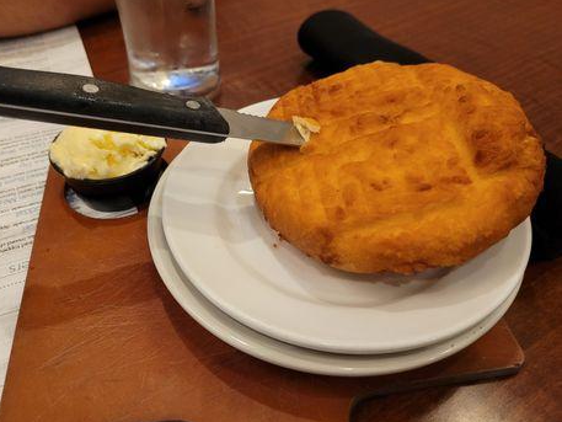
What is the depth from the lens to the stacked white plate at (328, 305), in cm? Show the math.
Opposite edges: (149, 211), (509, 308)
Physical span across the view ≈ 16.3 cm
Span in the image = sqrt((509 - 149)^2 + (308 - 211)^2) = 373 px
Focal length ≈ 510 px
Distance = focal length * physical span / span in the image = 510 * 16.3 / 373 = 22.3 cm
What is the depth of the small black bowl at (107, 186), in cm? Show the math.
Opposite edges: (50, 163), (164, 150)
Physical span across the view ≈ 6.6 cm
Span in the image = sqrt((164 - 50)^2 + (163 - 150)^2) = 115 px
Distance = focal length * physical span / span in the image = 510 * 6.6 / 115 = 29.3 cm
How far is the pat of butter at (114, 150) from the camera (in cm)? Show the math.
Opposite edges: (50, 144), (154, 156)
Physical span across the view ≈ 6.1 cm
Span in the image = sqrt((154 - 50)^2 + (156 - 144)^2) = 105 px
Distance = focal length * physical span / span in the image = 510 * 6.1 / 105 = 29.6 cm
